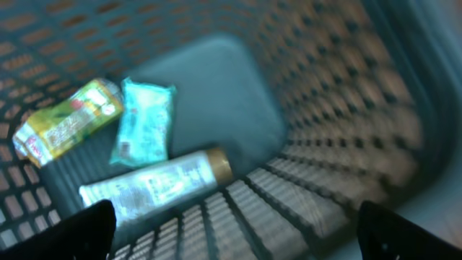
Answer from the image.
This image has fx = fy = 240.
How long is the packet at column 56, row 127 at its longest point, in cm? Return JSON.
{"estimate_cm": 14.8}
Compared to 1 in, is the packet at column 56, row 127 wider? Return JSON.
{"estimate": true}
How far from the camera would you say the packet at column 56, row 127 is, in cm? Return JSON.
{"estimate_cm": 31.0}
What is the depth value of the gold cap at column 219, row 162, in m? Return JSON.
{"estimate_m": 0.329}
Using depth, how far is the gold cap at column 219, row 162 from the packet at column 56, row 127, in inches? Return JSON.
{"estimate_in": 8.7}
